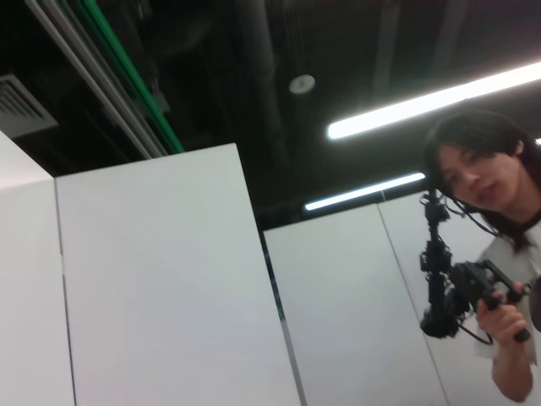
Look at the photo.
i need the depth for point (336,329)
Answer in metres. 1.44 m.
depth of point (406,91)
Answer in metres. 3.99 m.
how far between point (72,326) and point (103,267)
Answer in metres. 0.12 m.
